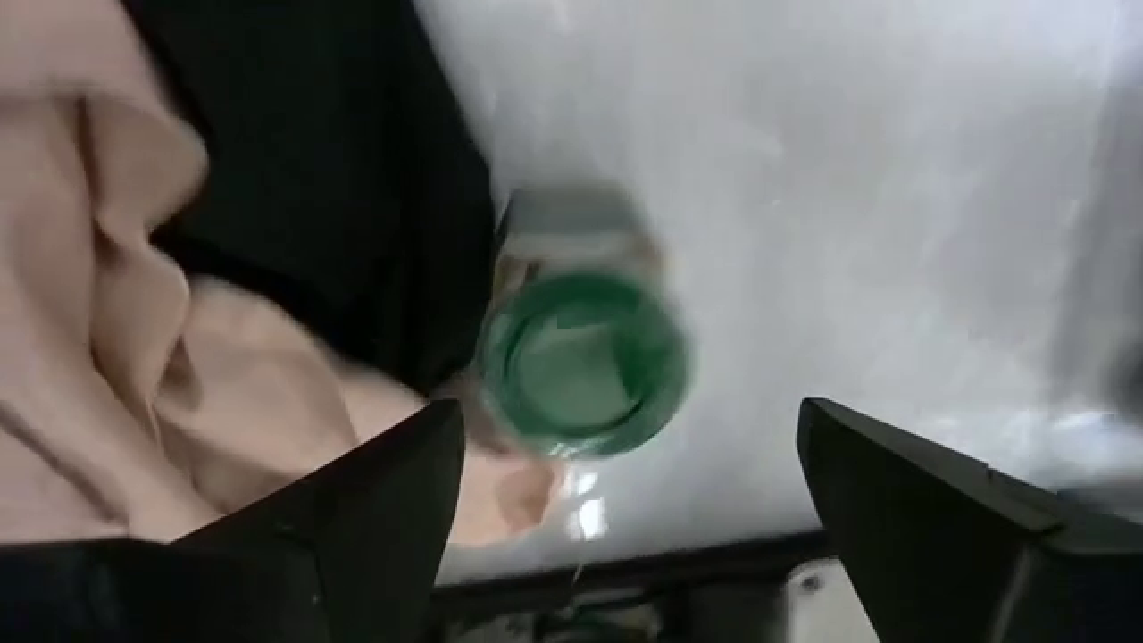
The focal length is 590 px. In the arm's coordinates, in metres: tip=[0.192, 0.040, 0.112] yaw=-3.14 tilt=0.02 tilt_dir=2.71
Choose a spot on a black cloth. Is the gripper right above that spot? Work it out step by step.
Black cloth: at (342, 163)
Where the gripper would land: (626, 373)
Gap right in the picture ≈ -0.076 m
Gap up in the picture ≈ 0.039 m
Picture right, in the arm's axes = (cos(yaw), sin(yaw)) = (cos(-3.14), sin(-3.14)) = (-1.000, -0.002)
Picture up, in the arm's axes = (-sin(yaw), cos(yaw)) = (0.002, -1.000)
Move = gap right × picture right + gap up × picture up = -0.076 × (-1.000, -0.002) + 0.039 × (0.002, -1.000) = (0.076, -0.039) m
New position = tip + move = (0.192, 0.040) + (0.076, -0.039) = (0.268, 0.001) m
Distance to move = √(0.076² + (-0.039)²) = 0.085 m
Lined up (within 0.02 m)? 0.085 ≥ 0.02, so no
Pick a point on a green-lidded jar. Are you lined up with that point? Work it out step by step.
Green-lidded jar: at (588, 363)
Where the gripper would land: (626, 373)
Gap right in the picture ≈ -0.008 m
Gap up in the picture ≈ 0.002 m
Picture right, in the arm's axes = (cos(yaw), sin(yaw)) = (cos(-3.14), sin(-3.14)) = (-1.000, -0.002)
Picture up, in the arm's axes = (-sin(yaw), cos(yaw)) = (0.002, -1.000)
Move = gap right × picture right + gap up × picture up = -0.008 × (-1.000, -0.002) + 0.002 × (0.002, -1.000) = (0.008, -0.002) m
New position = tip + move = (0.192, 0.040) + (0.008, -0.002) = (0.200, 0.038) m
Distance to move = √(0.008² + (-0.002)²) = 0.008 m
Lined up (within 0.02 m)? 0.008 < 0.02, so yes
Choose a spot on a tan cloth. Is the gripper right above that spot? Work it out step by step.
Tan cloth: at (108, 340)
Where the gripper would land: (626, 373)
Gap right in the picture ≈ -0.149 m
Gap up in the picture ≈ -0.010 m (measured in the arm's xy plane; from this camera angle, the point appears above the landing spot)
Picture right, in the arm's axes = (cos(yaw), sin(yaw)) = (cos(-3.14), sin(-3.14)) = (-1.000, -0.002)
Picture up, in the arm's axes = (-sin(yaw), cos(yaw)) = (0.002, -1.000)
Move = gap right × picture right + gap up × picture up = -0.149 × (-1.000, -0.002) + (-0.010) × (0.002, -1.000) = (0.149, 0.010) m
New position = tip + move = (0.192, 0.040) + (0.149, 0.010) = (0.341, 0.050) m
Distance to move = √(0.149² + 0.010²) = 0.149 m
Lined up (within 0.02 m)? 0.149 ≥ 0.02, so no
